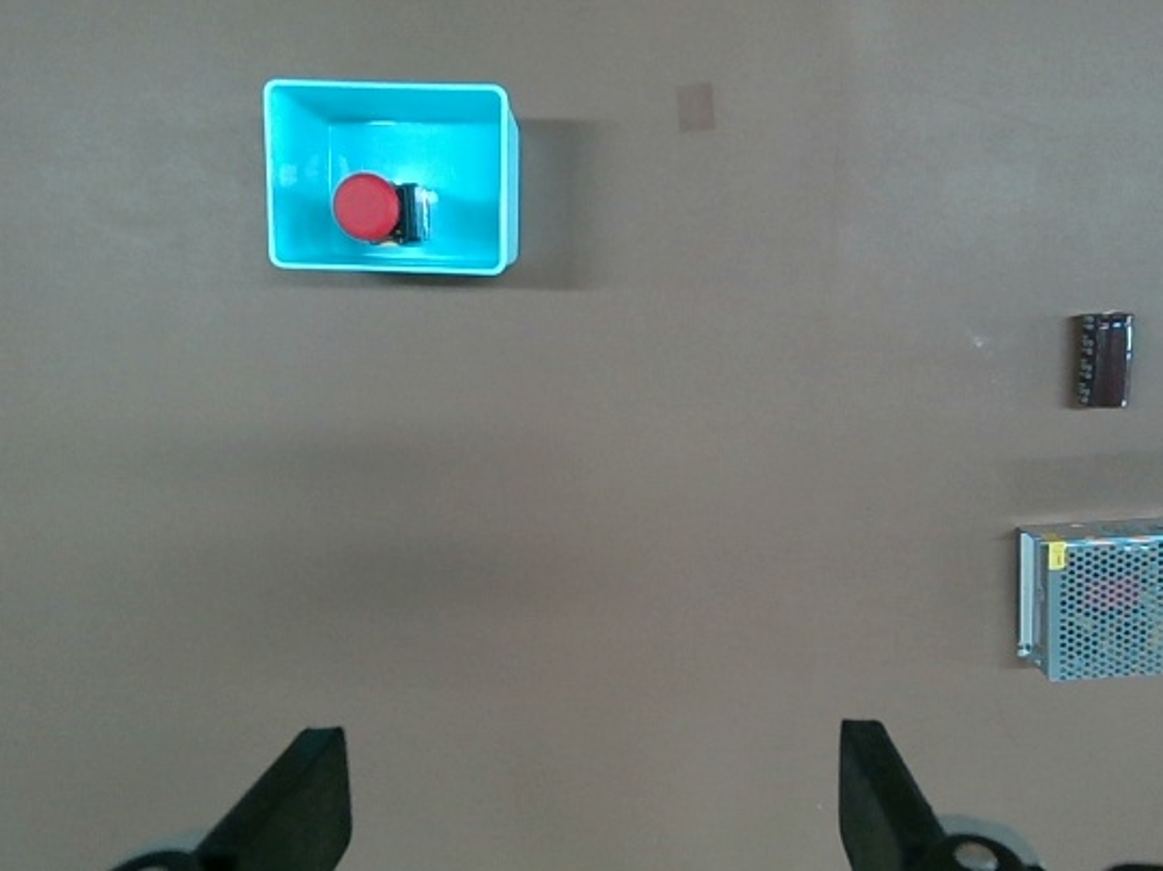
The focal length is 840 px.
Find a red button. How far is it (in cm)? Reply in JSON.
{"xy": [366, 198], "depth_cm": 48.3}
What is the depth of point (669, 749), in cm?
61.7
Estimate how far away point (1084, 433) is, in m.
0.571
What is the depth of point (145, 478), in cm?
59.4
